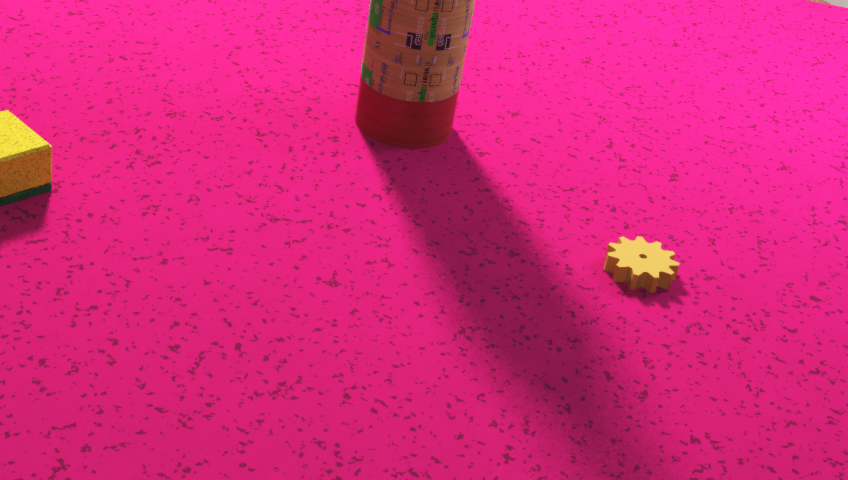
The camera is separated from the gear at (x=641, y=264) by ninety-six centimetres.
In camera coordinates, the spot at (x=687, y=256) has a depth of one hundred centimetres.
Comparing the spot at (x=71, y=84) with the spot at (x=407, y=276), the object at greater depth is the spot at (x=71, y=84).
